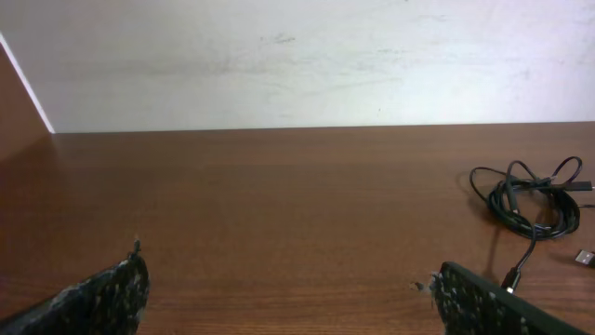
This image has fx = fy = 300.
Query: Which one's further back, pixel (32, 280) or the pale wall near (280, 56)?
[a] pixel (32, 280)
[b] the pale wall near (280, 56)
Result: [b] the pale wall near (280, 56)
Query: Need depth of pixel (321, 117) from the camera.
[a] 111.5 centimetres
[b] 61.7 centimetres
[c] 201.4 centimetres
[d] 34.1 centimetres
Result: [b] 61.7 centimetres
Query: Okay, pixel (74, 61) versus pixel (428, 316): which one's closer to the camera?
[a] pixel (428, 316)
[b] pixel (74, 61)
Result: [a] pixel (428, 316)
Query: What's the camera depth reading for pixel (569, 297)?
[a] 26.9 centimetres
[b] 12.6 centimetres
Result: [a] 26.9 centimetres
